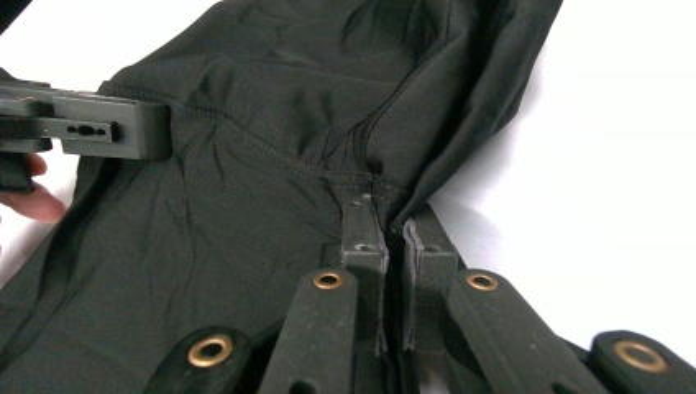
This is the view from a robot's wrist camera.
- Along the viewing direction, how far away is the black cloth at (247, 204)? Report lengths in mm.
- 143 mm.
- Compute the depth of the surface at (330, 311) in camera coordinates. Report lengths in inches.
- 2.4 in.
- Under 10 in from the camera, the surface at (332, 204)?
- Yes.
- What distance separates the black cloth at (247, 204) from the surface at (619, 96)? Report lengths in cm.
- 13.4 cm.
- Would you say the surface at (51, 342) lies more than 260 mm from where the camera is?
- No.
